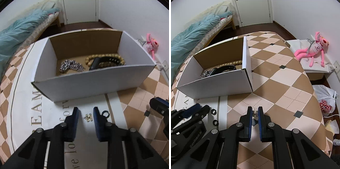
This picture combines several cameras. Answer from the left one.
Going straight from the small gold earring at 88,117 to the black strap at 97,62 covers 3.8 in.
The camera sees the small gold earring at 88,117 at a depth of 4.8 in.
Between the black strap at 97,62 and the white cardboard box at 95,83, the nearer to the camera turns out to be the white cardboard box.
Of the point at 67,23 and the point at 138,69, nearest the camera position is the point at 138,69.
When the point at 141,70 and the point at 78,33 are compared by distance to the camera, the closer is the point at 141,70.
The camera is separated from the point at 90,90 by 4.7 in.
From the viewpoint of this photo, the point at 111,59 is 6.2 in away.
